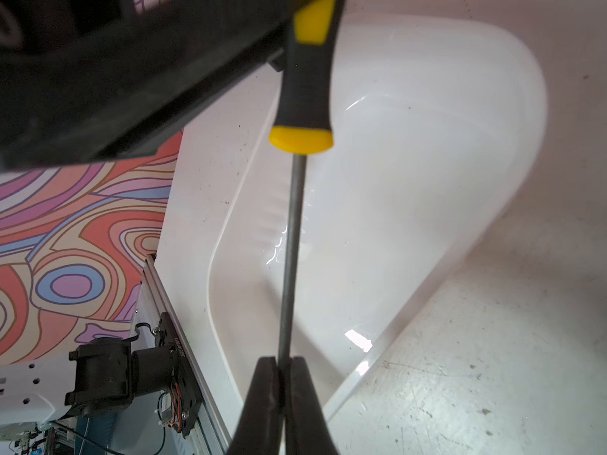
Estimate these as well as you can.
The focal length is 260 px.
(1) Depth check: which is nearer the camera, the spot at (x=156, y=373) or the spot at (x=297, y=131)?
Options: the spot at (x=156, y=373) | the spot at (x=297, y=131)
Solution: the spot at (x=297, y=131)
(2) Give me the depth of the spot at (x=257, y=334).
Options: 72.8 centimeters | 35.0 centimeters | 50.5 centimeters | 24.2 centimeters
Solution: 24.2 centimeters
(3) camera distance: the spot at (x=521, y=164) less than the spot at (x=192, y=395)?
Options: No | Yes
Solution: Yes
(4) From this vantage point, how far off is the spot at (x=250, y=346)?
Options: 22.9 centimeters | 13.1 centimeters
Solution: 22.9 centimeters
